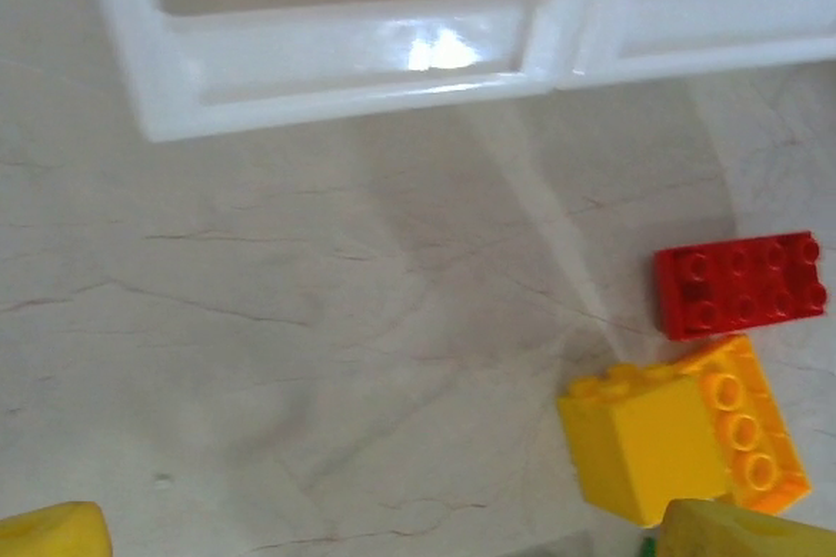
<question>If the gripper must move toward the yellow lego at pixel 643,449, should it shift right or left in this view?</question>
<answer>right</answer>
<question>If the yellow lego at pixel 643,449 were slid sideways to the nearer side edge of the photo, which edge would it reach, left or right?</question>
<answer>right</answer>
